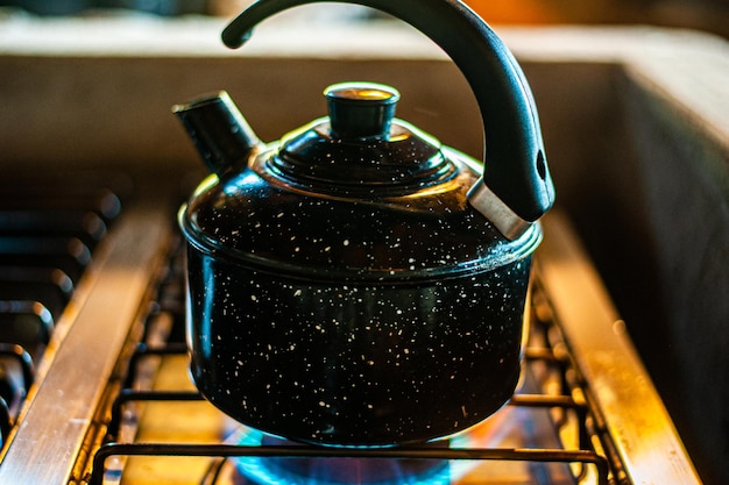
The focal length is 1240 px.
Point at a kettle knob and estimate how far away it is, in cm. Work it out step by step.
Pixel: (361, 109)
Endpoints: (328, 109), (394, 109)
Span in the image = 394 - 328 = 66 px
Real span ~ 3.6 cm
Depth = focal length * real span / span in the image = 1240 * 3.6 / 66 = 67.6 cm
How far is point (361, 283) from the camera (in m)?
0.629
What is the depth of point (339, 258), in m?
0.633
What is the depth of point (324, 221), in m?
0.647
